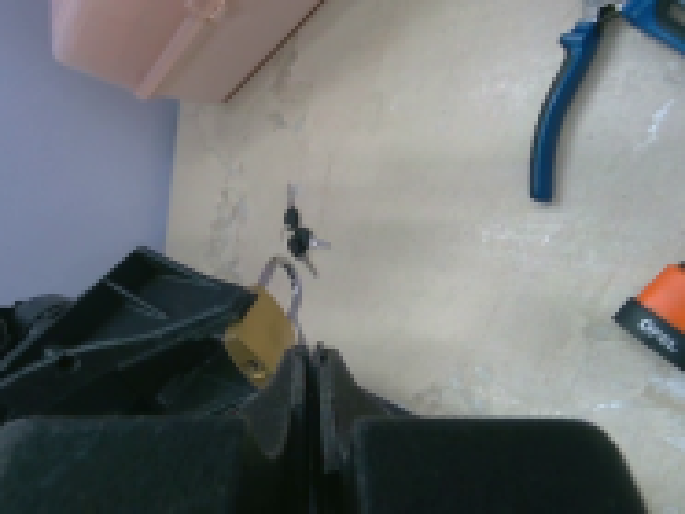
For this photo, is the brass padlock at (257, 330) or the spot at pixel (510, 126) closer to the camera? The brass padlock at (257, 330)
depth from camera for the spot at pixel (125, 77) 52.9 cm
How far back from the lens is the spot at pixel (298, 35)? 52.4 cm
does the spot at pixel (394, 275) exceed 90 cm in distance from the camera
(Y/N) N
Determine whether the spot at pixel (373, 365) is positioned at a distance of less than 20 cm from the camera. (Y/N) N
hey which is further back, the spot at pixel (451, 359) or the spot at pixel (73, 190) The spot at pixel (73, 190)
